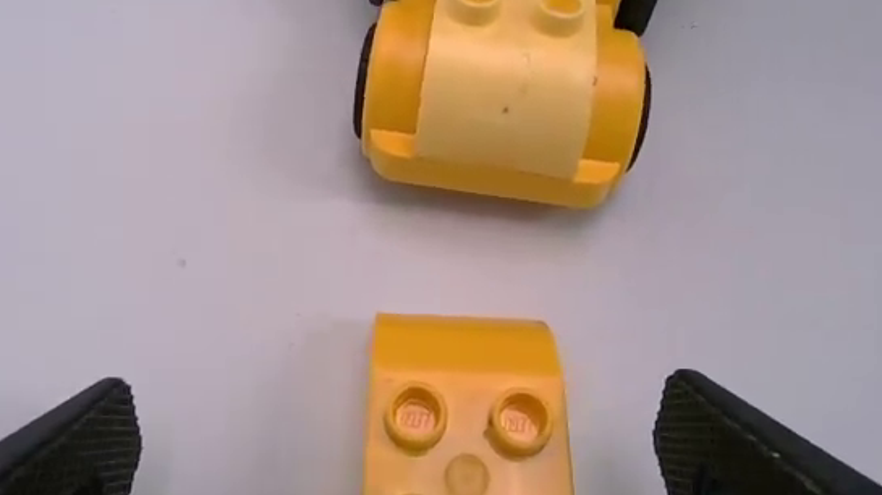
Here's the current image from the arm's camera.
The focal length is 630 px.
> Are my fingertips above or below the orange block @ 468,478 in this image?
Above.
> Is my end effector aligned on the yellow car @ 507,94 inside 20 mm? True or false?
False.
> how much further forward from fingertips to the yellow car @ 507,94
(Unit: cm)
4.6
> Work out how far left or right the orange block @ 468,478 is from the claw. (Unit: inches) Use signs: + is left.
-0.4
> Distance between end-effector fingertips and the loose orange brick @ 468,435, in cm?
1.1
